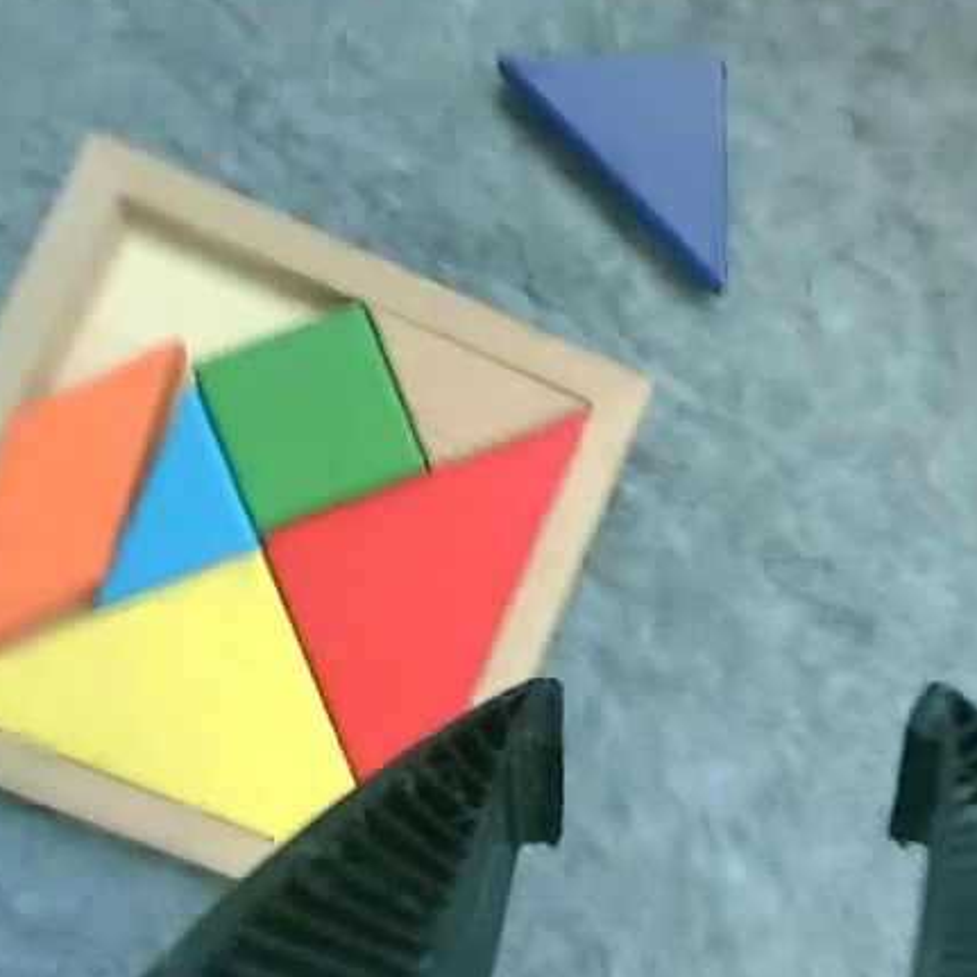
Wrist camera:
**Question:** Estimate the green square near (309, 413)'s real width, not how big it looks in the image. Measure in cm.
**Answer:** Roughly 3 centimeters.

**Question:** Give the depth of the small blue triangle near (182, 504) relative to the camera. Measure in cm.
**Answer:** Close to 20 centimeters.

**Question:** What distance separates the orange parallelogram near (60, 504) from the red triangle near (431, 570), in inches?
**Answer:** About 3 inches.

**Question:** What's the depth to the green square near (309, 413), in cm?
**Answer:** Maybe 20 centimeters.

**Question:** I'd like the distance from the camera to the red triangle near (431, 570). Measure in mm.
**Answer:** Its depth is about 200 millimeters.

